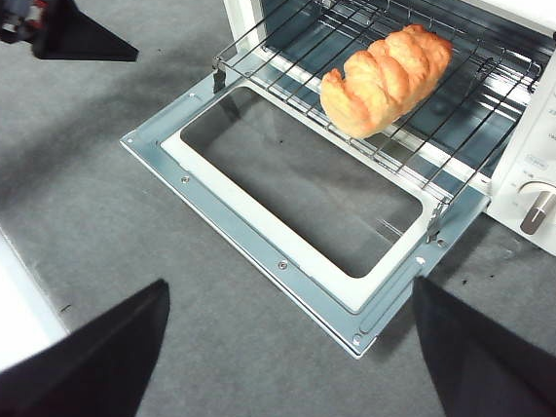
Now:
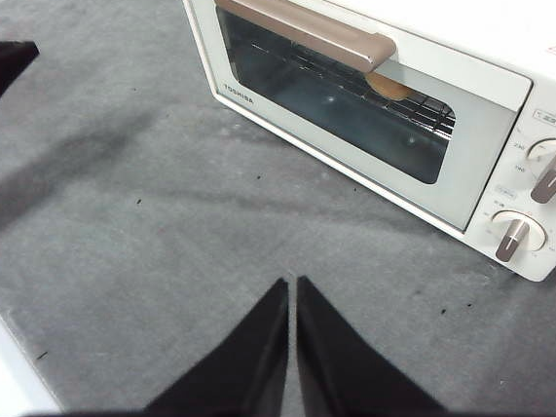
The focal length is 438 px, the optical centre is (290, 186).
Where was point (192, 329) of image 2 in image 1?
[211, 289]
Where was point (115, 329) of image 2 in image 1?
[137, 285]
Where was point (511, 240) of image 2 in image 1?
[538, 211]
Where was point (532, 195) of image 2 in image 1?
out of view
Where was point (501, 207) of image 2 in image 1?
[531, 177]
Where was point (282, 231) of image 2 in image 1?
[303, 197]
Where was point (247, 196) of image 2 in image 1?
[269, 161]
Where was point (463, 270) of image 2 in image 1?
[486, 243]
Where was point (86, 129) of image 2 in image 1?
[110, 89]
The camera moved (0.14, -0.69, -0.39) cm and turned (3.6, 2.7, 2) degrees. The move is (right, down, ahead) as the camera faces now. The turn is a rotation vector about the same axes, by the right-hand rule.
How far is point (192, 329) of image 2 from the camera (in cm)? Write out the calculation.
Match in image 1: (211, 289)
Lens distortion: small
With the camera's turn undone = (211, 289) rotated by (-3.6, -2.7, -2) degrees = (192, 323)
Parallax in y = 323 - 329 = -6 px, too small to triangulate
Estimated depth ≈ 37.0 cm
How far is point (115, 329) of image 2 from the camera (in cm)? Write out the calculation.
Match in image 1: (137, 285)
Lens distortion: small
With the camera's turn undone = (137, 285) rotated by (-3.6, -2.7, -2) degrees = (115, 322)
Parallax in y = 322 - 329 = -7 px, too small to triangulate
Estimated depth ≈ 37.5 cm
